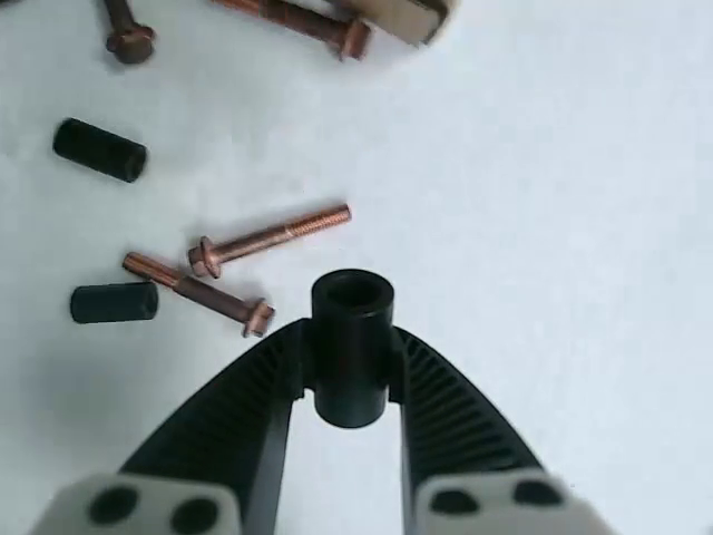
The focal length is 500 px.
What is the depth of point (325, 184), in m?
0.228
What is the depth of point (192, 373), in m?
0.246
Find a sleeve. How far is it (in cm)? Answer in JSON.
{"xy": [353, 354], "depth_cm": 12.2}
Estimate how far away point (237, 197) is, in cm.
22.9
